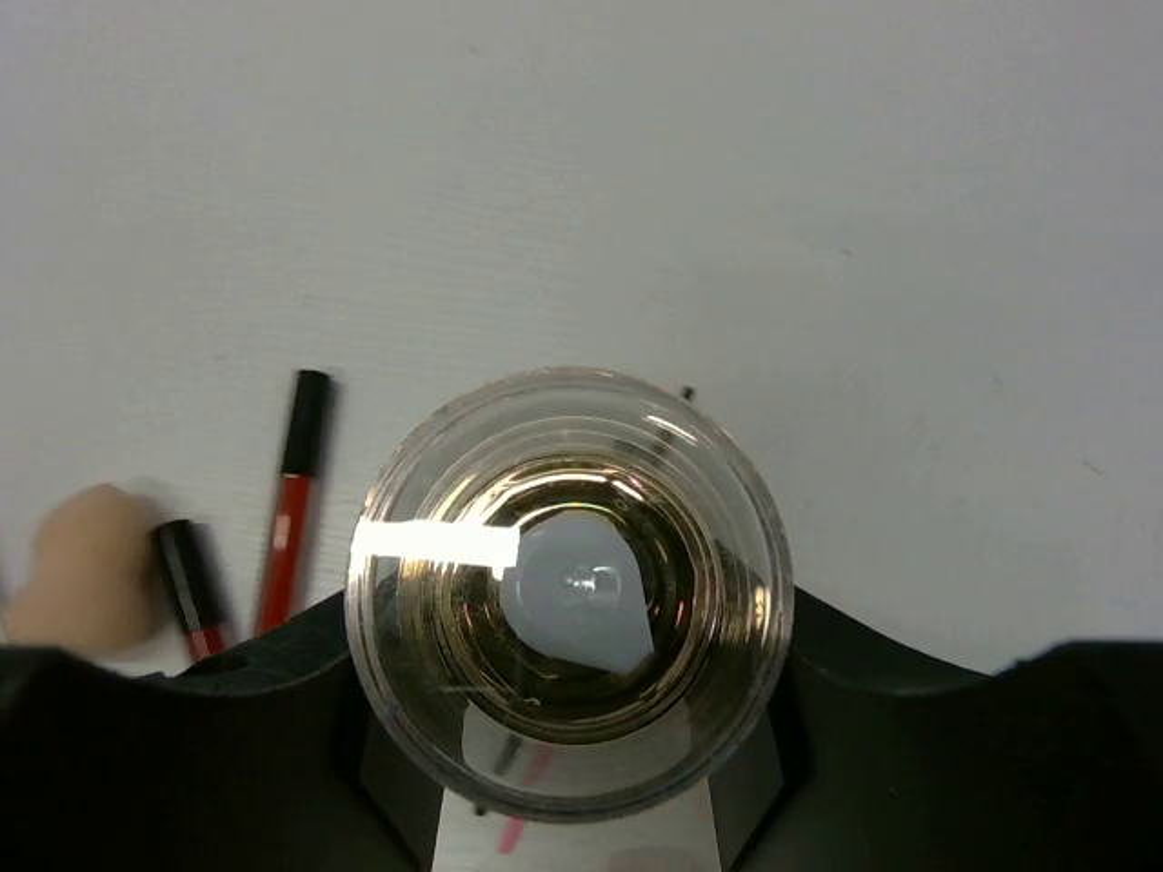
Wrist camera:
I'd like to know the width of the amber bottle seen at <569, 593>. I need it in mm. Return JSON.
Answer: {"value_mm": 44}
How much distance separates the camera from the peach sponge seen at <82, 565>, in mm? Return JSON.
Answer: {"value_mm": 219}
Depth of the amber bottle seen at <569, 593> from the viewer, in mm? Return JSON.
Answer: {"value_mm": 66}
